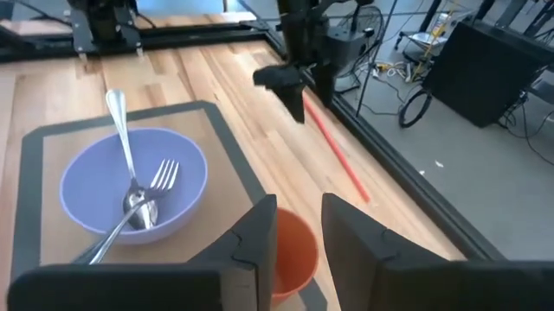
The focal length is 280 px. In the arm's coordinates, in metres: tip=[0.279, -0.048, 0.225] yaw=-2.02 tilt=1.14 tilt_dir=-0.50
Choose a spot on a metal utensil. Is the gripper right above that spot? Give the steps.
Metal utensil: at (143, 220)
Spot straight below the gripper: below the picture
Error right in the picture ≈ -0.135 m
Error up in the picture ≈ 0.105 m
Picture right, in the arm's axes = (cos(yaw), sin(yaw)) = (cos(-2.02), sin(-2.02)) = (-0.434, -0.901)
Picture up, in the arm's axes = (-sin(yaw), cos(yaw)) = (0.901, -0.434)
Move = error right × picture right + error up × picture up = -0.135 × (-0.434, -0.901) + 0.105 × (0.901, -0.434) = (0.153, 0.076) m
Goal = tip + move = (0.279, -0.048) + (0.153, 0.076) = (0.432, 0.028) m
Distance to move = √(0.153² + 0.076²) = 0.171 m
Lined up (within 0.02 m)? 0.171 ≥ 0.02, so no
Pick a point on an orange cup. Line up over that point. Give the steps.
Orange cup: at (297, 243)
Spot straight below the gripper: below the picture
Error right in the picture ≈ 0.030 m
Error up in the picture ≈ 0.066 m
Picture right, in the arm's axes = (cos(yaw), sin(yaw)) = (cos(-2.02), sin(-2.02)) = (-0.434, -0.901)
Picture up, in the arm's axes = (-sin(yaw), cos(yaw)) = (0.901, -0.434)
Move = error right × picture right + error up × picture up = 0.030 × (-0.434, -0.901) + 0.066 × (0.901, -0.434) = (0.046, -0.056) m
Goal = tip + move = (0.279, -0.048) + (0.046, -0.056) = (0.325, -0.104) m
Distance to move = √(0.046² + (-0.056)²) = 0.072 m
Already lined up (within 0.02 m)? 0.072 ≥ 0.02, so no
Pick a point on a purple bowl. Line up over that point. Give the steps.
Purple bowl: at (95, 180)
Spot straight below the gripper: below the picture
Error right in the picture ≈ -0.199 m
Error up in the picture ≈ 0.144 m
Picture right, in the arm's axes = (cos(yaw), sin(yaw)) = (cos(-2.02), sin(-2.02)) = (-0.434, -0.901)
Picture up, in the arm's axes = (-sin(yaw), cos(yaw)) = (0.901, -0.434)
Move = error right × picture right + error up × picture up = -0.199 × (-0.434, -0.901) + 0.144 × (0.901, -0.434) = (0.216, 0.117) m
Goal = tip + move = (0.279, -0.048) + (0.216, 0.117) = (0.495, 0.069) m
Distance to move = √(0.216² + 0.117²) = 0.246 m
Already lined up (within 0.02 m)? 0.246 ≥ 0.02, so no
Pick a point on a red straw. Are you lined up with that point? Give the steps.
Red straw: at (322, 128)
Spot straight below the gripper: below the picture
Error right in the picture ≈ 0.107 m
Error up in the picture ≈ 0.344 m
Picture right, in the arm's axes = (cos(yaw), sin(yaw)) = (cos(-2.02), sin(-2.02)) = (-0.434, -0.901)
Picture up, in the arm's axes = (-sin(yaw), cos(yaw)) = (0.901, -0.434)
Move = error right × picture right + error up × picture up = 0.107 × (-0.434, -0.901) + 0.344 × (0.901, -0.434) = (0.264, -0.246) m
Goal = tip + move = (0.279, -0.048) + (0.264, -0.246) = (0.543, -0.294) m
Distance to move = √(0.264² + (-0.246)²) = 0.361 m
Lined up (within 0.02 m)? 0.361 ≥ 0.02, so no
